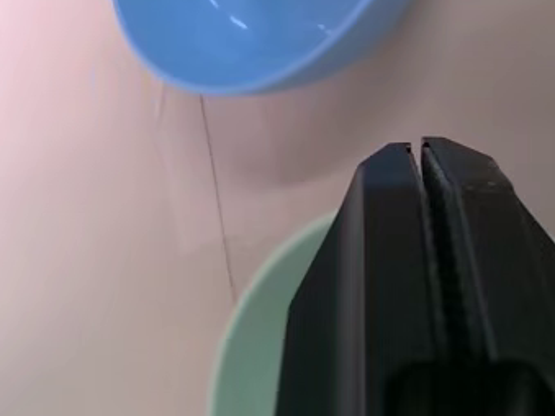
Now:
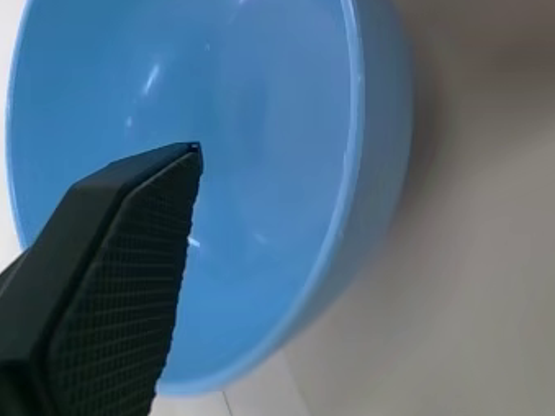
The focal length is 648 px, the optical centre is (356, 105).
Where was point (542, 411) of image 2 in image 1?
hidden
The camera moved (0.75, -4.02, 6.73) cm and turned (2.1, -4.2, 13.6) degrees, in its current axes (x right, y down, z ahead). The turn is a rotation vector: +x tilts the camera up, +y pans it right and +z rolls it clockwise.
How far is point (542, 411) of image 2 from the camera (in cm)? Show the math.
Same point in image 1: hidden, so can't triangulate
Depth by eye ≈ 14.9 cm
